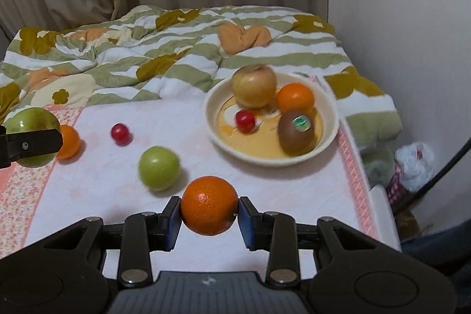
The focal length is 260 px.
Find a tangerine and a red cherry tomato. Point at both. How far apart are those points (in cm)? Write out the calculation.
Tangerine: pixel (208, 205), depth ≈ 11.8 cm
Red cherry tomato: pixel (245, 119), depth ≈ 35.6 cm
Offset across the image ≈ 8.1 cm
Depth offset = 35.6 - 11.8 = 23.8 cm
Distance = √(offset across the image² + depth offset²) = √(8.1² + 23.8²) = 25.1 cm
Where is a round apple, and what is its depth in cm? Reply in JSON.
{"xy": [29, 119], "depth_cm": 16.3}
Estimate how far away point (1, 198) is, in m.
0.334
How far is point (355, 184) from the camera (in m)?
0.285
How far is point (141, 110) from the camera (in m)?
0.438
